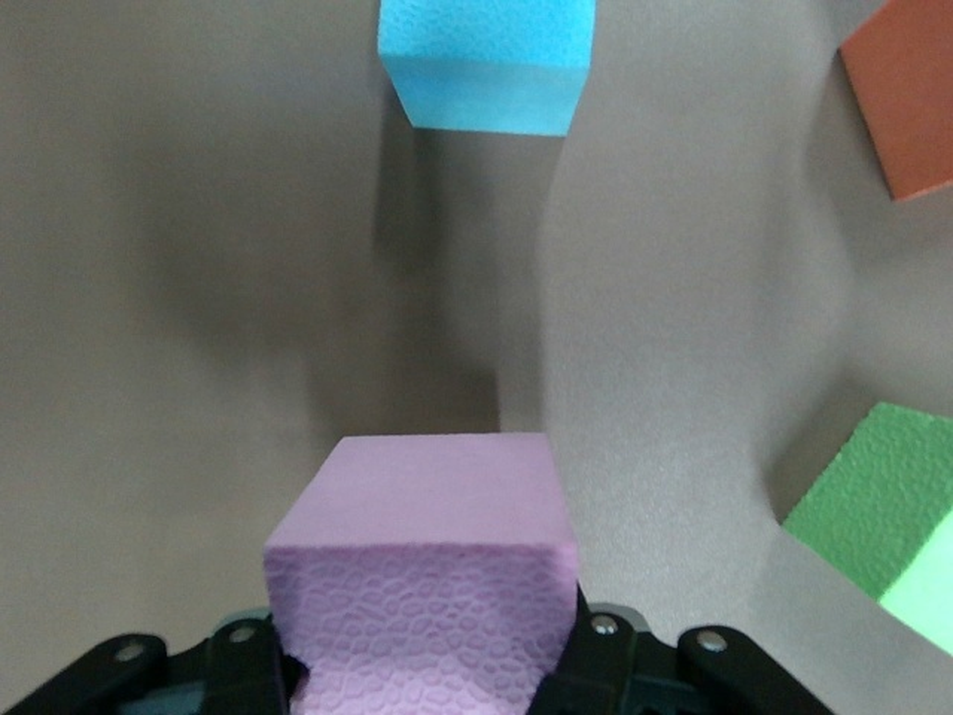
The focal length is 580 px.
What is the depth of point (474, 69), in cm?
16.5
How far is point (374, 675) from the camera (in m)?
0.107
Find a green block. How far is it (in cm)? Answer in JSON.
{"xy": [874, 514], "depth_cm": 18.2}
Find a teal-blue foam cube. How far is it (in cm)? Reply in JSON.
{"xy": [474, 66], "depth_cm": 16.3}
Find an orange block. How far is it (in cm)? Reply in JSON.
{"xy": [898, 58], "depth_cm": 18.4}
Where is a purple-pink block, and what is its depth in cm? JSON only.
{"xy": [422, 565], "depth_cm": 10.4}
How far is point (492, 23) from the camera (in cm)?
15.9
